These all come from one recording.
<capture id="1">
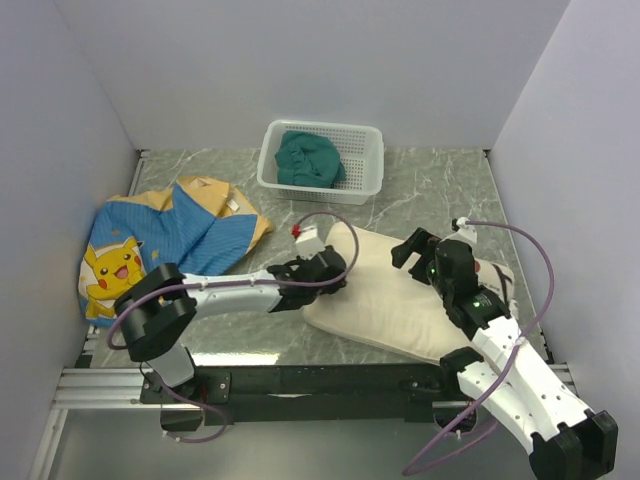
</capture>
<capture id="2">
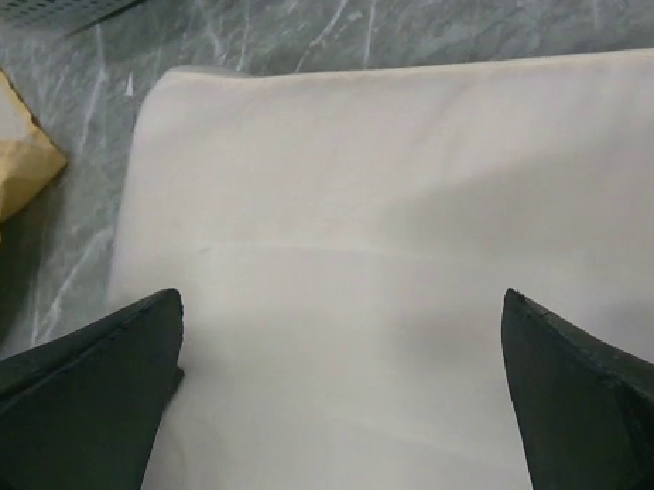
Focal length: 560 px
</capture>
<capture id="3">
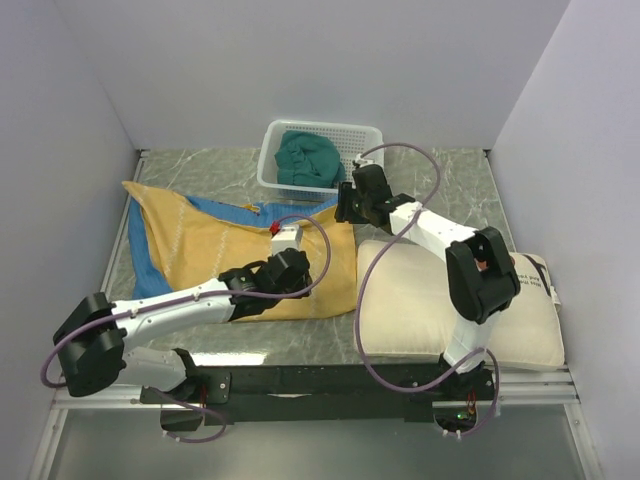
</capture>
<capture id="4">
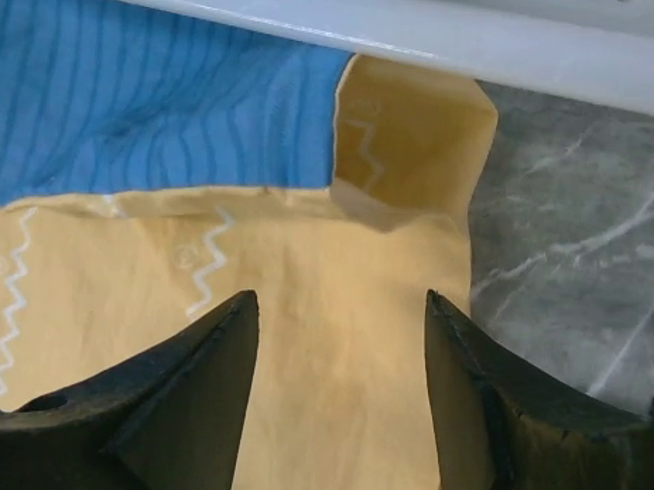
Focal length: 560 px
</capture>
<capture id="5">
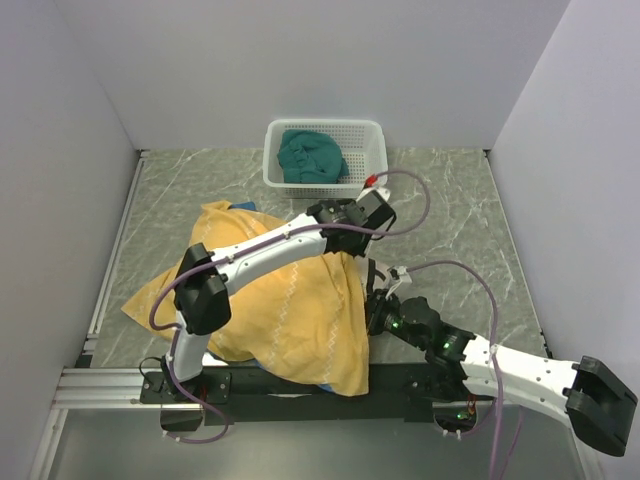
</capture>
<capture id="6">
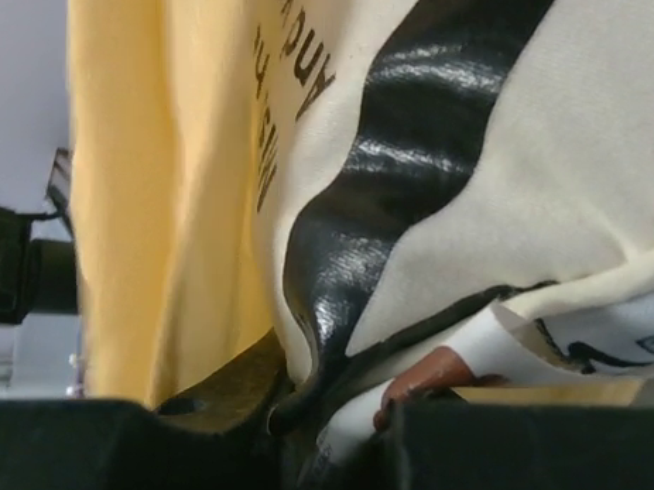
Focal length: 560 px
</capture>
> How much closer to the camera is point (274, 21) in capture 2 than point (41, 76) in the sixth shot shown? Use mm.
310 millimeters.
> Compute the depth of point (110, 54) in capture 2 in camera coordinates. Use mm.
Around 454 millimeters.
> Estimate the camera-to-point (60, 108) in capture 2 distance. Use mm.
Around 487 millimeters.
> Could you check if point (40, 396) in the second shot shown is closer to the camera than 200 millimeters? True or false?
True.
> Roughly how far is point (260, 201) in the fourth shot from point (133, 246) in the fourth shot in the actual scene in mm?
Around 151 millimeters.
